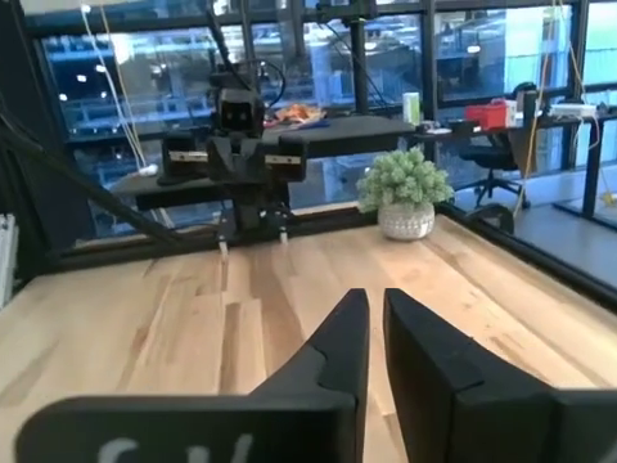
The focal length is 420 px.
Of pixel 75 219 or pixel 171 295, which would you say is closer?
pixel 171 295

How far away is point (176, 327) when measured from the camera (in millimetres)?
503

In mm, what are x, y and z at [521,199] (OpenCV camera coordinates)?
(1731, -256, 3255)

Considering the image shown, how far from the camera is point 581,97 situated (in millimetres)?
3647

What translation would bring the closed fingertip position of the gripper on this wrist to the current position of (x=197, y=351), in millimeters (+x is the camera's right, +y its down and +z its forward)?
(-135, 108, 339)

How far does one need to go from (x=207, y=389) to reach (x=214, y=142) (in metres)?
0.303

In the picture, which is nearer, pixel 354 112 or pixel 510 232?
pixel 510 232

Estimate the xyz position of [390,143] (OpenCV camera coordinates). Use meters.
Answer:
(0.228, -0.244, 1.141)

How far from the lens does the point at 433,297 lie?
1.608ft

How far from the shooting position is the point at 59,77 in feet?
10.768

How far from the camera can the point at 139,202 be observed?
1045 mm

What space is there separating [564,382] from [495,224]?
382 millimetres

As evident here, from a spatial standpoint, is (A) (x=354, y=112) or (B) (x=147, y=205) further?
(A) (x=354, y=112)

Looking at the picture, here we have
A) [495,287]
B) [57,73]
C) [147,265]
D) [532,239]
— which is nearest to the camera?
[495,287]

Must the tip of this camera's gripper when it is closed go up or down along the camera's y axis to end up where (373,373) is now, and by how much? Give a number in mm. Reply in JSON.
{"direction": "down", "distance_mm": 110}

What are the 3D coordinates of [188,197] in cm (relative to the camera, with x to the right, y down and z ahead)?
(-28.7, -8.2, 103.0)

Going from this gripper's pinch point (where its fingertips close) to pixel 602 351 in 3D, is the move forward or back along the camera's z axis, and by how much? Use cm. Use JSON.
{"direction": "forward", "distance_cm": 24.9}

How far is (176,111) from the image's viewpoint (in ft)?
11.111

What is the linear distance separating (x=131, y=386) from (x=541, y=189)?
12.707ft

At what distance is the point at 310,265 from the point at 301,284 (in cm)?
5.9

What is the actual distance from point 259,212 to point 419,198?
0.290 meters

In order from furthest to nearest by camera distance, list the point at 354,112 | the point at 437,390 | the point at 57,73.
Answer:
the point at 57,73, the point at 354,112, the point at 437,390

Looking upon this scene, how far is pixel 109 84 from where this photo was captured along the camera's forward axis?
3.307 metres

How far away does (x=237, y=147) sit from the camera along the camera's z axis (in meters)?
0.548

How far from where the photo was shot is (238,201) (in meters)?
0.744

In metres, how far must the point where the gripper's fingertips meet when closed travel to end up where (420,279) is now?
0.452

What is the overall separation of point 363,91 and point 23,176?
1101 mm
